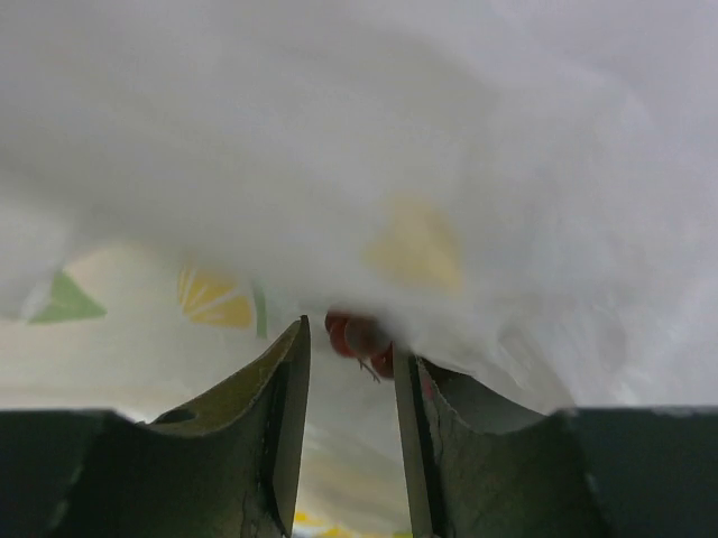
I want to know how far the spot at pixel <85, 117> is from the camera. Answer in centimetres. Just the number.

21.5

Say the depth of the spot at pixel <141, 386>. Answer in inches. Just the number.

9.4

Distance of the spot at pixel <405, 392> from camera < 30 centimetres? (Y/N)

Y

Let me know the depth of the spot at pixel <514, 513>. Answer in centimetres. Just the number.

4.7

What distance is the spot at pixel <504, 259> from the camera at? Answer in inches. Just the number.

10.3

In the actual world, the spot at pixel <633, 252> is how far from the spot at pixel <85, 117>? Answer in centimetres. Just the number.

32.1

